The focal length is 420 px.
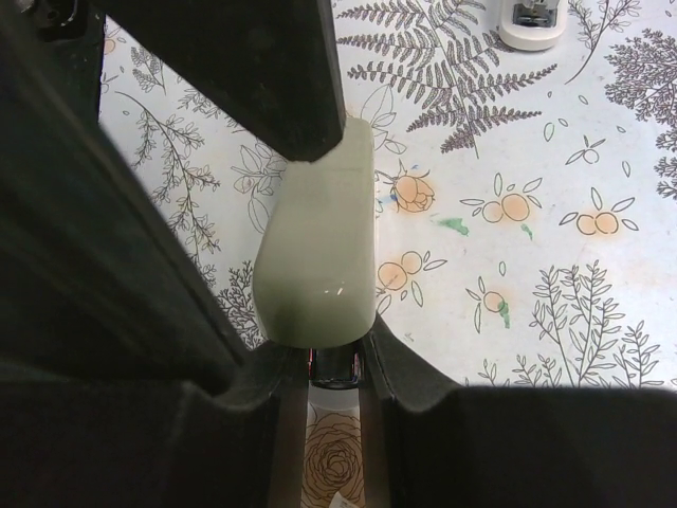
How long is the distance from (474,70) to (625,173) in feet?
0.271

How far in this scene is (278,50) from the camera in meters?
0.068

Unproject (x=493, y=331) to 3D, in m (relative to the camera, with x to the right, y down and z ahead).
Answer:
(0.061, 0.029, 0.163)

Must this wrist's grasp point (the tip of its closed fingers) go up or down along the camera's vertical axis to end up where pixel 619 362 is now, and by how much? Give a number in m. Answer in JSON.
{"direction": "down", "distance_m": 0.020}

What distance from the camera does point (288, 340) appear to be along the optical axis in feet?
0.314

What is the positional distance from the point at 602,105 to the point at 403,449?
19.9 centimetres

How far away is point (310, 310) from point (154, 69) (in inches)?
7.90

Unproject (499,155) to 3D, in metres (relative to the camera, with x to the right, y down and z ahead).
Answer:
(0.072, -0.046, 0.185)

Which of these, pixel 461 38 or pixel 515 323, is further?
pixel 461 38

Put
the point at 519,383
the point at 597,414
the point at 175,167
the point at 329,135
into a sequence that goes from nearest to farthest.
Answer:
the point at 597,414
the point at 329,135
the point at 519,383
the point at 175,167

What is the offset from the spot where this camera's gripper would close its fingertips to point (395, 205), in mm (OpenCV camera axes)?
(26, -42, 35)

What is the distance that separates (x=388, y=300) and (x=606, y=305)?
0.278 feet

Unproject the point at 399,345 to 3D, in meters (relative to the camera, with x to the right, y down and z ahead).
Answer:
(0.015, 0.021, 0.102)

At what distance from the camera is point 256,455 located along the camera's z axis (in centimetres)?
5.4

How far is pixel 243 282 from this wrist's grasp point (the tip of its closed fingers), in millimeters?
52

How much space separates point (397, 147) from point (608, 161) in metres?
0.092

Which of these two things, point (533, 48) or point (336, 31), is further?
point (336, 31)

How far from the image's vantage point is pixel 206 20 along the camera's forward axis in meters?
0.066

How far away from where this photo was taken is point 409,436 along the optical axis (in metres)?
0.047

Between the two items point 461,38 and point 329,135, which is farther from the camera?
point 461,38

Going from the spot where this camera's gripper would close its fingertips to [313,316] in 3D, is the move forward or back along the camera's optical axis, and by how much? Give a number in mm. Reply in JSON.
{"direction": "back", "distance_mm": 59}

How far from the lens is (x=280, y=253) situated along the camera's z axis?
96mm

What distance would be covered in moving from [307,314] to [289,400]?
1.02 inches

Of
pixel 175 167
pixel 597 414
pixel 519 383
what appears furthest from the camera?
pixel 175 167

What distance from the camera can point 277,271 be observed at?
9.2cm

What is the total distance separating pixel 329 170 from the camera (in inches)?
5.11

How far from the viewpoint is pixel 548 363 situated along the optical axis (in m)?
0.157
